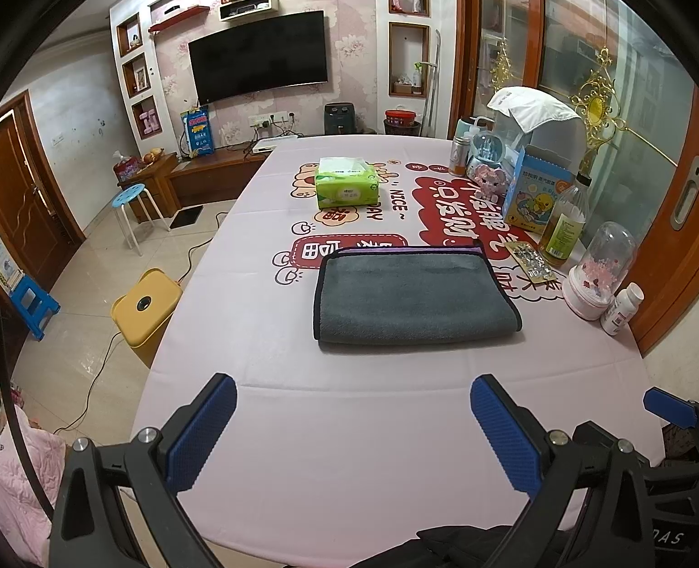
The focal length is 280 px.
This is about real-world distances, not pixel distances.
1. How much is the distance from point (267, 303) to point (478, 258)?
369 millimetres
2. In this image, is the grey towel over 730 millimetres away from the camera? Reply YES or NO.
NO
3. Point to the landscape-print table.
landscape-print table not found
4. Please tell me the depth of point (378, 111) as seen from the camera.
1876 millimetres
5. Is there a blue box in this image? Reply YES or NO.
YES
